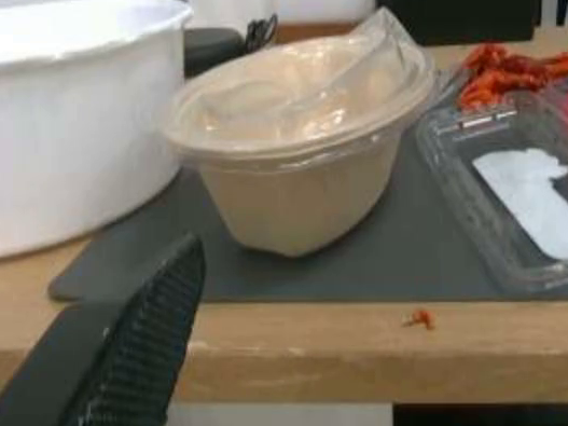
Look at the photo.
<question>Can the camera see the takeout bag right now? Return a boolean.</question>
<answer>false</answer>
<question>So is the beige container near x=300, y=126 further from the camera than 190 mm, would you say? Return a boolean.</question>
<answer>true</answer>
